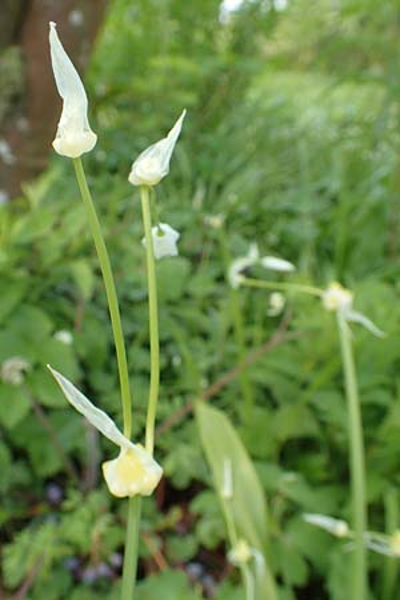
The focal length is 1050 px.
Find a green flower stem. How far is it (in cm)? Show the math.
Position in the image: (108, 292)
Edges: (79, 159), (130, 436)
Apparent span = √((130 - 79)² + (436 - 159)²) = 282 px
Actual span ≈ 4.9 cm
Depth = focal length × actual span / apparent span = 1050 × 4.9 / 282 = 18.2 cm
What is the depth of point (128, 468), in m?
0.200
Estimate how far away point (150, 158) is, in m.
0.211
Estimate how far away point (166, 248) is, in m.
0.234
